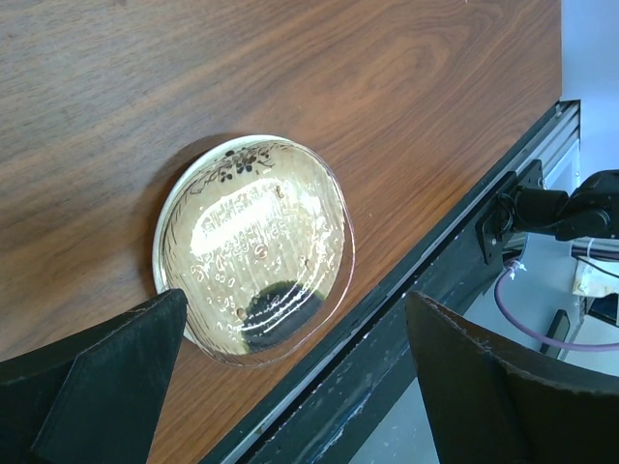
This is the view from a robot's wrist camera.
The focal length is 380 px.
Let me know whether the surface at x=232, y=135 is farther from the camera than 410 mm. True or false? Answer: False.
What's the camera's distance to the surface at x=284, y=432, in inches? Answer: 12.7 in.
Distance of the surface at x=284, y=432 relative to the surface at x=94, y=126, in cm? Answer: 27.5 cm.
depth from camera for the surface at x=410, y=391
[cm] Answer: 44.5 cm.
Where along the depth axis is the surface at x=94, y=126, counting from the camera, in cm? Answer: 19.5 cm.
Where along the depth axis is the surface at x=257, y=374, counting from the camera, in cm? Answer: 29.6 cm.
